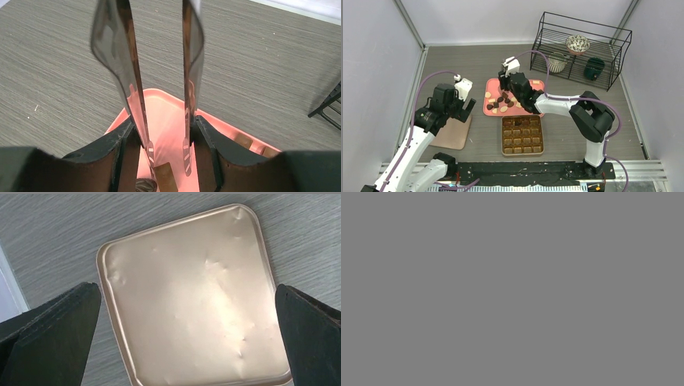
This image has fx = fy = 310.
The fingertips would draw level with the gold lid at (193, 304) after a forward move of 8.5 cm.
